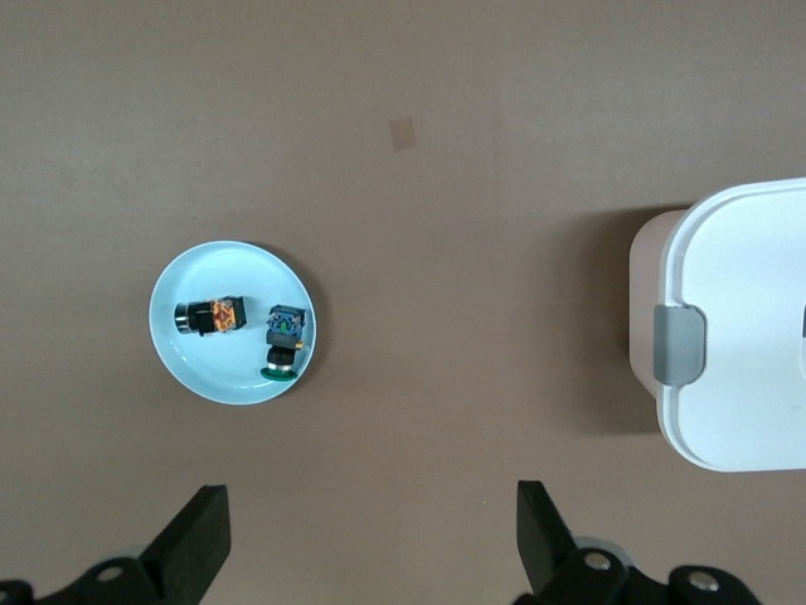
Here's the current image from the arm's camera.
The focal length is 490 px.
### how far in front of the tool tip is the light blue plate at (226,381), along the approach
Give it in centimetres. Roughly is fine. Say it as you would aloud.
thirty-nine centimetres

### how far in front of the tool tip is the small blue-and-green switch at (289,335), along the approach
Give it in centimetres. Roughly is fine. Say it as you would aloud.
thirty-six centimetres

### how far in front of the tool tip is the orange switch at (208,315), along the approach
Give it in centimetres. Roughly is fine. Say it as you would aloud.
thirty-five centimetres

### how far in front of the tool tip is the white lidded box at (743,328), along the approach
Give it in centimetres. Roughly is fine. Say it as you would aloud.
twenty-two centimetres

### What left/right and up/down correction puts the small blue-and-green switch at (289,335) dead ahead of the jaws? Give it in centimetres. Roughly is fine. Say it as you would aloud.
left: twelve centimetres and up: zero centimetres

